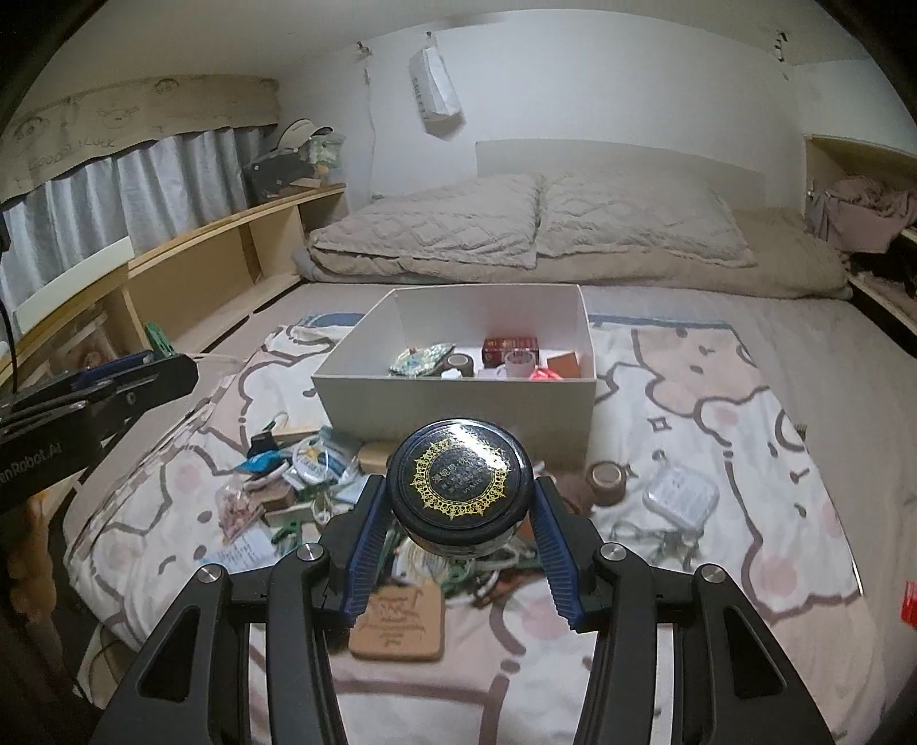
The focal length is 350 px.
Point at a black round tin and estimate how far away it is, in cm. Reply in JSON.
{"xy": [459, 479], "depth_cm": 10.8}
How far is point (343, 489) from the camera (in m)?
0.345
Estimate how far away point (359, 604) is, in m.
0.071
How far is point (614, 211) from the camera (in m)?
0.829
